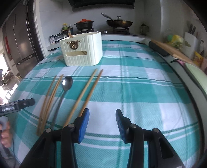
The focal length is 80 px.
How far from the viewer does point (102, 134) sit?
0.132m

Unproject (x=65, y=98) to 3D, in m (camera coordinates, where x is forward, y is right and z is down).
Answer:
(0.198, -0.098, 0.025)

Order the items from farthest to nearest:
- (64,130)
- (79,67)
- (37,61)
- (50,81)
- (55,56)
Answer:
(37,61)
(55,56)
(79,67)
(50,81)
(64,130)

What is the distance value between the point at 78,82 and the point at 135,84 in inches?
6.78

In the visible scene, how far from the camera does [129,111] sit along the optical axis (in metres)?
0.162

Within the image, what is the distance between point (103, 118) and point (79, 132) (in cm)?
9.4

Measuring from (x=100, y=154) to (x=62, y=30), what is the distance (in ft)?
4.503

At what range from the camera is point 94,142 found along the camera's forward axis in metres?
0.121

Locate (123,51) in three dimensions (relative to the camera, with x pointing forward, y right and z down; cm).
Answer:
(40.7, 12.0, -21.5)

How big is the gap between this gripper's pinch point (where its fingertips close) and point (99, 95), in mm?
73

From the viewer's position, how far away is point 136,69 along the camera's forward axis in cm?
27.2

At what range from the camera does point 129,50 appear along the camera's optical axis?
41.8cm

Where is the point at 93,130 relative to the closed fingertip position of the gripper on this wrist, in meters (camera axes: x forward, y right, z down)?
(0.011, -0.017, 0.043)

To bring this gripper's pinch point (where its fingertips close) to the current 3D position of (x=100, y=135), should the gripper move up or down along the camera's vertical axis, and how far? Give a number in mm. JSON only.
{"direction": "down", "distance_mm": 50}

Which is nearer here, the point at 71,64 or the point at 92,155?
the point at 92,155

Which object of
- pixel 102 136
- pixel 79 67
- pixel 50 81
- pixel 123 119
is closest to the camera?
pixel 123 119

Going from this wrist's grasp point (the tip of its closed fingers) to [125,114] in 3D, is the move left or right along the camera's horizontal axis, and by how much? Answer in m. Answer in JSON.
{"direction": "right", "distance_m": 0.048}

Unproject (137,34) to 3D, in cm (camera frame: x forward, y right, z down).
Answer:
(80.8, 48.9, -75.2)

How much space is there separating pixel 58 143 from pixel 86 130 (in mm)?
70

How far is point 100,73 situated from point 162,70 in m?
0.269

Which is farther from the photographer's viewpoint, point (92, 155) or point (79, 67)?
point (79, 67)

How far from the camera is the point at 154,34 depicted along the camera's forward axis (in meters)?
0.612

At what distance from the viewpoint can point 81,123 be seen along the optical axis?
0.265 ft

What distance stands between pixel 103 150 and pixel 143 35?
124.3 centimetres

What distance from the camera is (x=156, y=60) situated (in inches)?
13.08

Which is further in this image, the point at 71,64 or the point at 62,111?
the point at 71,64

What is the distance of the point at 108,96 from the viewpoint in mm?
196
